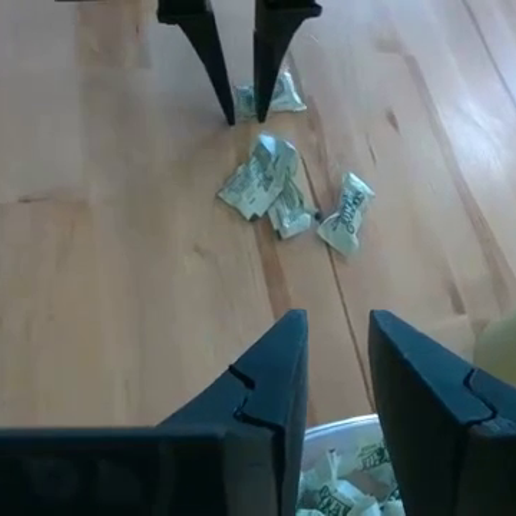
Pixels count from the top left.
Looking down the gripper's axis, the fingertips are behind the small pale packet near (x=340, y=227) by one hundred seventy-nine millimetres.
